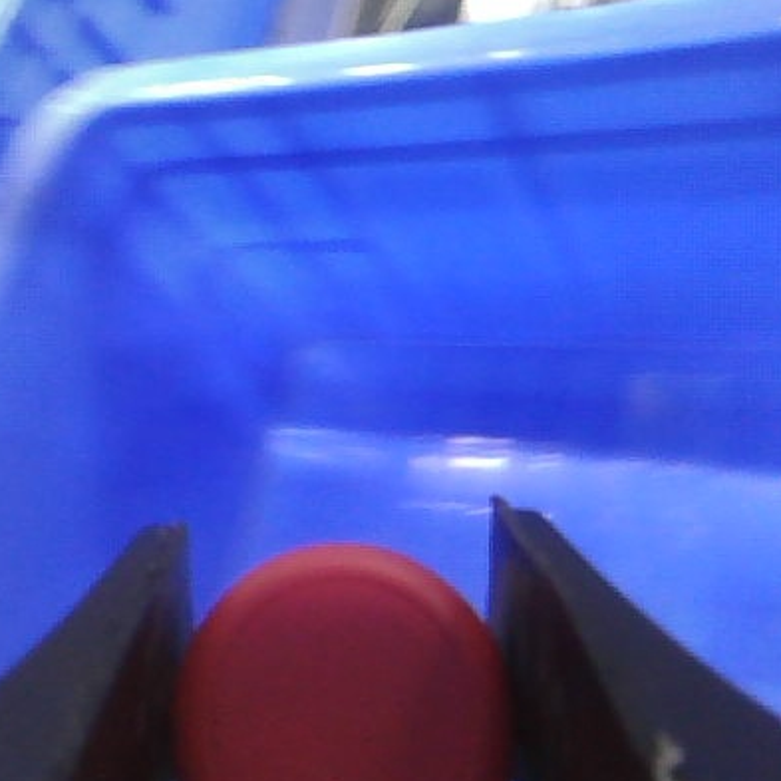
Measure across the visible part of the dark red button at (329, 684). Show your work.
Physical size ≈ 3.3 cm
Endpoints: (181, 684), (505, 684)
Size in pixels = 505 - 181 = 324 px
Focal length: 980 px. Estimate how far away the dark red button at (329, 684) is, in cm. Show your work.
Depth = focal length * physical size / size in pixels = 980 * 3.3 / 324 = 10.0 cm
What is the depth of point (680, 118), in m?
0.240
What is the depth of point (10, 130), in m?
0.364
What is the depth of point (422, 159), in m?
0.281
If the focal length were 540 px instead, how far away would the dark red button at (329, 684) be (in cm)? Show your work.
Depth = focal length * physical size / size in pixels = 540 * 3.3 / 324 = 5.5 cm
